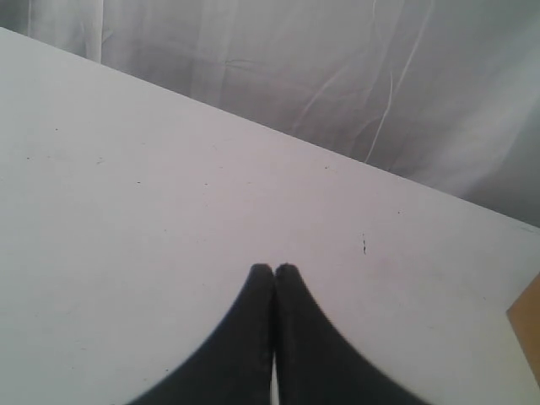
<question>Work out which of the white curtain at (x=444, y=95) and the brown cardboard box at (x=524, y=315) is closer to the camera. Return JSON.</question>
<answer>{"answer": "brown cardboard box"}</answer>
